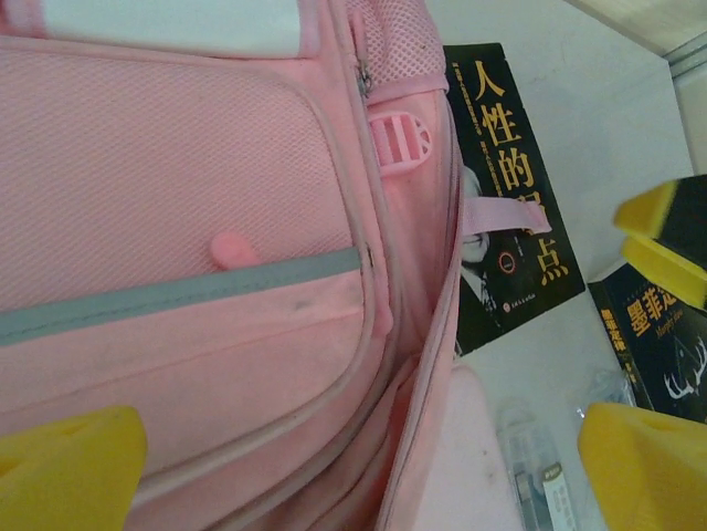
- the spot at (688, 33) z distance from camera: 0.547m.
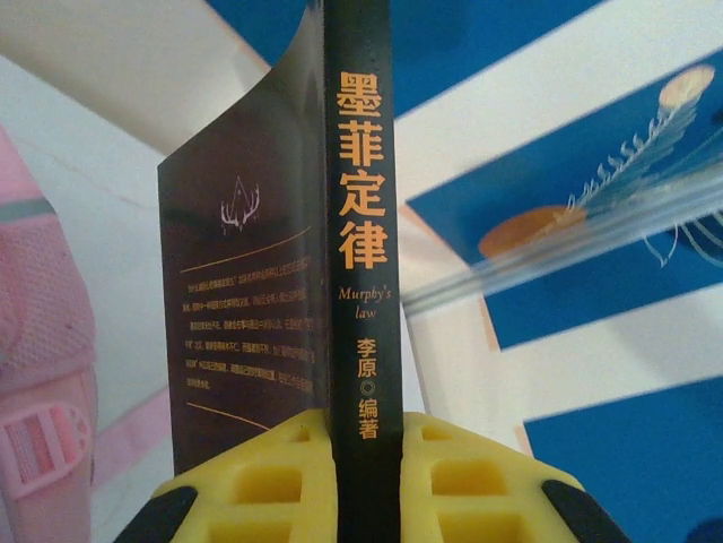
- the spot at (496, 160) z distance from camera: 0.499m.
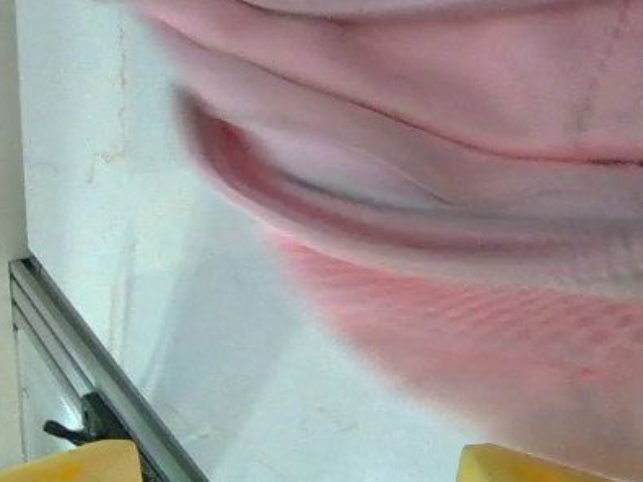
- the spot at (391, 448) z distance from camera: 0.229m.
